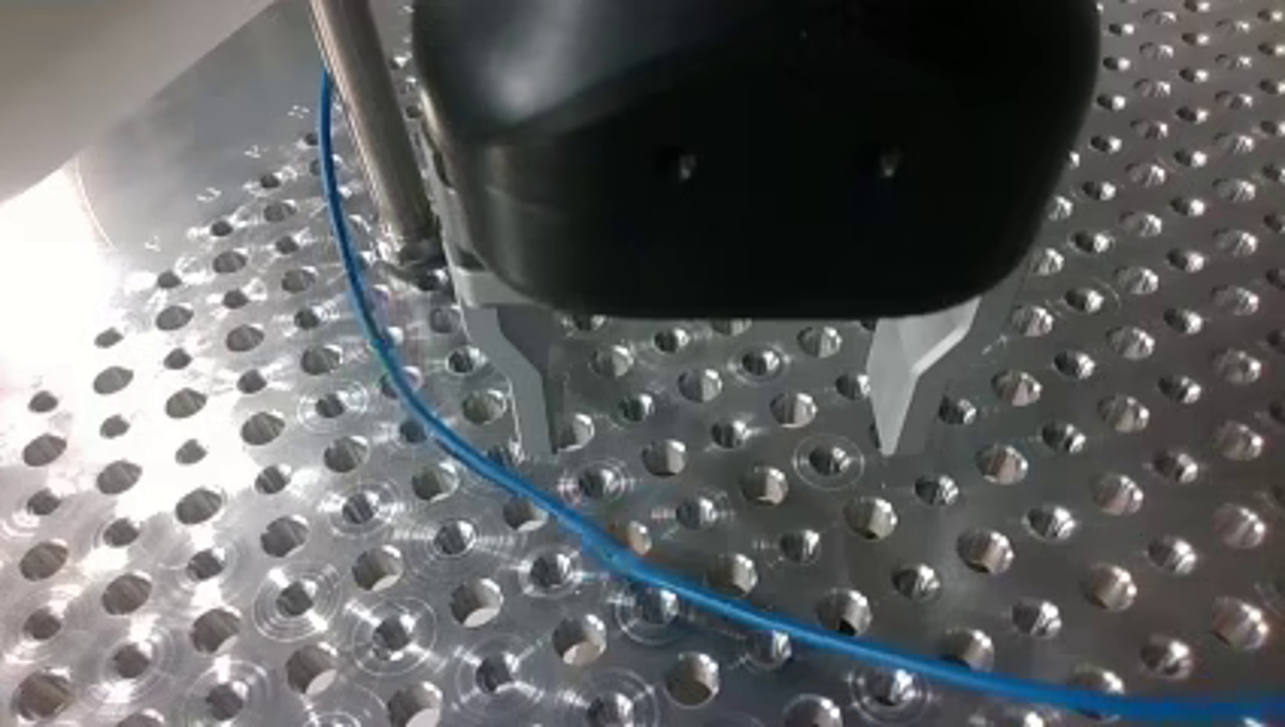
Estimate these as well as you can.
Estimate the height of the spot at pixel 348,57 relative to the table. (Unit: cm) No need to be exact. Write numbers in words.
five centimetres

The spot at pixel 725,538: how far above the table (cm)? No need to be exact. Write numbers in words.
zero centimetres

